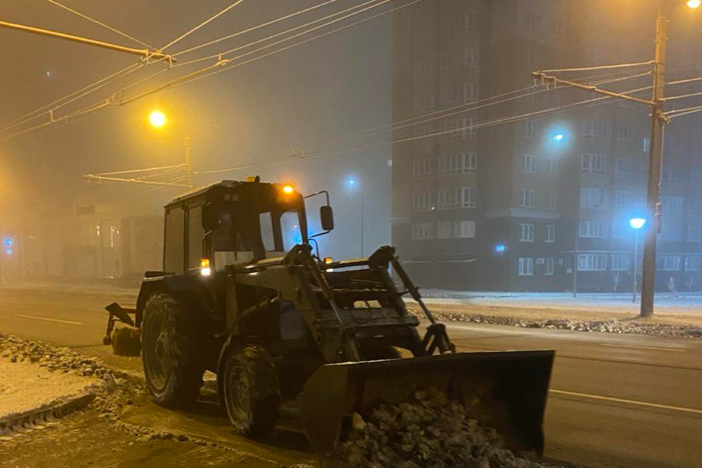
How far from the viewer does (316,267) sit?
5.55 meters

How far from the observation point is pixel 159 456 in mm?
5312

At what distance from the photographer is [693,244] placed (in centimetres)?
5516

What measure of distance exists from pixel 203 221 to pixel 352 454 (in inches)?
140

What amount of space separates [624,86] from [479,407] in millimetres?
55040

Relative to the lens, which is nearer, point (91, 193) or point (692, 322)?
point (692, 322)

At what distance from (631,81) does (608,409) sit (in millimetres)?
53662

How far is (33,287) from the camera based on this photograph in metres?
45.1

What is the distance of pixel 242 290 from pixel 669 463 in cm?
472

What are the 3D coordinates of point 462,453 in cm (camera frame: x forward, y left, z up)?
(454, -92, -181)

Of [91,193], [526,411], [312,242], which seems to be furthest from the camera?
[91,193]

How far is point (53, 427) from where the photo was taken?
20.4 feet

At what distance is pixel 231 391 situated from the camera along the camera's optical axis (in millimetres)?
6012

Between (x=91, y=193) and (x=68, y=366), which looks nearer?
(x=68, y=366)

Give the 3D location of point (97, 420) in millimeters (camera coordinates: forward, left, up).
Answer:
(6477, 2982, -2201)

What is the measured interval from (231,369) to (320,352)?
1.12 meters

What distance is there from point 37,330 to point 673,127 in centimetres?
5938

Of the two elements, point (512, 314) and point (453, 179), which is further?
point (453, 179)

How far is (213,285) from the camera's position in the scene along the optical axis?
6.87 metres

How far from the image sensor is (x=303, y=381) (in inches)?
227

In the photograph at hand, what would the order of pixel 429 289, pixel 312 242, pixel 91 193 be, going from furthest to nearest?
pixel 91 193 → pixel 429 289 → pixel 312 242

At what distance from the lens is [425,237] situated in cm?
4997

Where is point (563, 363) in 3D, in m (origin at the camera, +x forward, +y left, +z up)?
(10.45, -4.04, -2.47)
